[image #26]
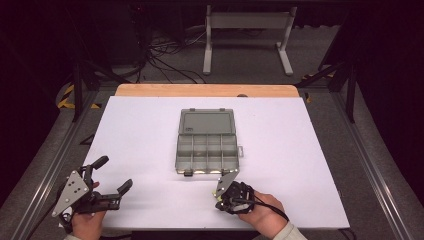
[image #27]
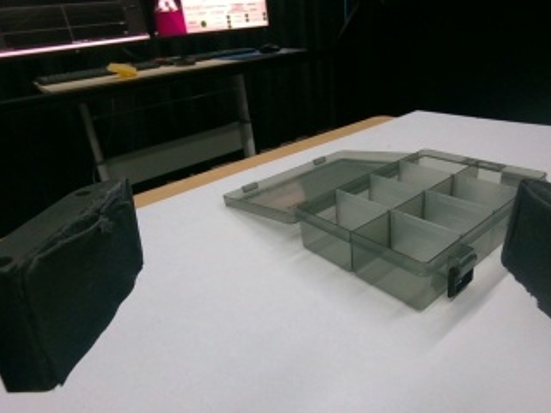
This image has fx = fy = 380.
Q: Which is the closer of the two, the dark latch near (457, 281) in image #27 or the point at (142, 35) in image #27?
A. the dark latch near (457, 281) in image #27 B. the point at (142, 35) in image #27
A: A
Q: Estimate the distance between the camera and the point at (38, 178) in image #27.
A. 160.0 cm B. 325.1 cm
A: A
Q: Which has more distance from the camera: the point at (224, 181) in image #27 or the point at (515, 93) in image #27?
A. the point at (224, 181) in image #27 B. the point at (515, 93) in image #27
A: B
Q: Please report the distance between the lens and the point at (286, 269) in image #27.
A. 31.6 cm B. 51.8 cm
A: A
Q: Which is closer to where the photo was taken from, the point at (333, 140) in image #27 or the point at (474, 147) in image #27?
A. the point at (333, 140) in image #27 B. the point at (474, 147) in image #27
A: B
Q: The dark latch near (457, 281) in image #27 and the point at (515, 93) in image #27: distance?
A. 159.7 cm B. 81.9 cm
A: B
